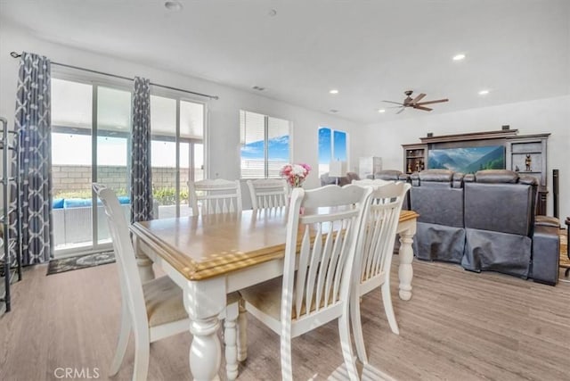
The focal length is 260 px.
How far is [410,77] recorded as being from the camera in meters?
4.24

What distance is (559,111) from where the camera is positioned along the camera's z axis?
5.32 metres

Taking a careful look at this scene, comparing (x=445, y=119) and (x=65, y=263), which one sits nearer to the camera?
(x=65, y=263)

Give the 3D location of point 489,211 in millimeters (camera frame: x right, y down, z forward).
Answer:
(2158, 216, 2758)

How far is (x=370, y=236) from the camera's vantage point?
57.9 inches

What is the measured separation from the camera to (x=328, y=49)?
336 cm

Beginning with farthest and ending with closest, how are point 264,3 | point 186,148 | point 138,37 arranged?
point 186,148 → point 138,37 → point 264,3

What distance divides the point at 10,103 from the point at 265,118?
146 inches

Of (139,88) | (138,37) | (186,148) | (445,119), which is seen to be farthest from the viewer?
(445,119)

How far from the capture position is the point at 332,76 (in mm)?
4258

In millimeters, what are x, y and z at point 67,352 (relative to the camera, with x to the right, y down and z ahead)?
(-1284, 950, 1540)

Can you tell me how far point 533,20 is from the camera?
2.71m

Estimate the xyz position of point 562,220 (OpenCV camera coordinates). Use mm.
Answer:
(5575, 608, 5250)

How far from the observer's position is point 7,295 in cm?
198

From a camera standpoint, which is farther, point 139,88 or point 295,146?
point 295,146

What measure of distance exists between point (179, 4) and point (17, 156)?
216 centimetres

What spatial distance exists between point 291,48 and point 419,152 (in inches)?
205

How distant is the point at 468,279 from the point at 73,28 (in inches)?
195

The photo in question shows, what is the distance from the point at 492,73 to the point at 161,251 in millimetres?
5273

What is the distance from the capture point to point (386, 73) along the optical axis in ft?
13.5

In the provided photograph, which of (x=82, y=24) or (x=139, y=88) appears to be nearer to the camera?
(x=82, y=24)

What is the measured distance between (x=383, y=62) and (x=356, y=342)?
11.9ft

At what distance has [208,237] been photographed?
4.27 ft
